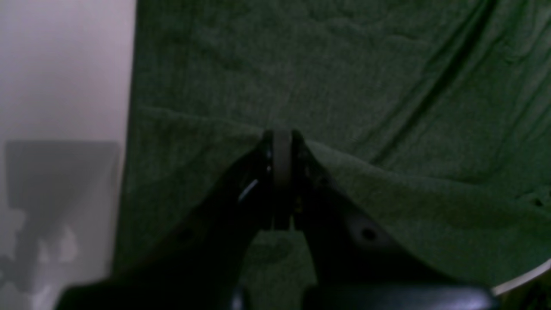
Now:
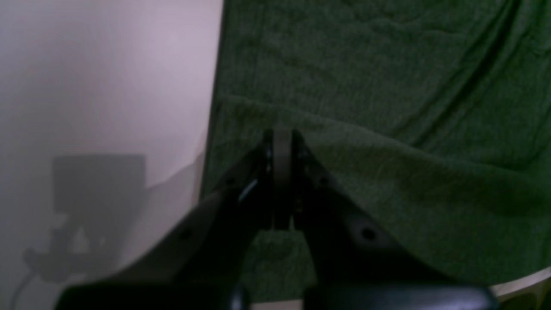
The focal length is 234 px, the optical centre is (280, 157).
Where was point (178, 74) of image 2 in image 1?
[78, 77]
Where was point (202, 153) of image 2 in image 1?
[117, 177]
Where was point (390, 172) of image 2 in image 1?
[348, 191]
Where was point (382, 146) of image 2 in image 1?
[339, 163]
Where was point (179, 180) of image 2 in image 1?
[87, 211]
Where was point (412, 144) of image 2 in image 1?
[372, 160]
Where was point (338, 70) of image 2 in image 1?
[290, 76]
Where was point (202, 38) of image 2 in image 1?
[110, 30]
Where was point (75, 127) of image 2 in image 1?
out of view
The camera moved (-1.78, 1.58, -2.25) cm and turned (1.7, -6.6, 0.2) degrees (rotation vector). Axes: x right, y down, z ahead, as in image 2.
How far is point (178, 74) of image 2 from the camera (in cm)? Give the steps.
In image 1: (78, 77)
Lens distortion: small
Corrected for the turn = (78, 77) rotated by (-1.7, 6.6, -0.2) degrees = (122, 92)
Shift in x = 122 - 178 = -56 px
Pixels from centre = 122 - 280 = -158 px
Depth = (focal length × move right - pixels from centre × move ahead) / shift = (234 × (-1.78) - (-158) × (-2.25)) / (-56) = (-416.52 - 355.5) / (-56) = -772.02 / (-56) = 13.8 cm
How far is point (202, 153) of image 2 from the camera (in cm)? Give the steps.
In image 1: (117, 177)
Lens distortion: small
Corrected for the turn = (117, 177) rotated by (-1.7, 6.6, -0.2) degrees = (154, 183)
Shift in x = 154 - 202 = -48 px
Pixels from centre = 154 - 280 = -126 px
Depth = (focal length × move right - pixels from centre × move ahead) / shift = (234 × (-1.78) - (-126) × (-2.25)) / (-48) = (-416.52 - 283.5) / (-48) = -700.02 / (-48) = 14.6 cm
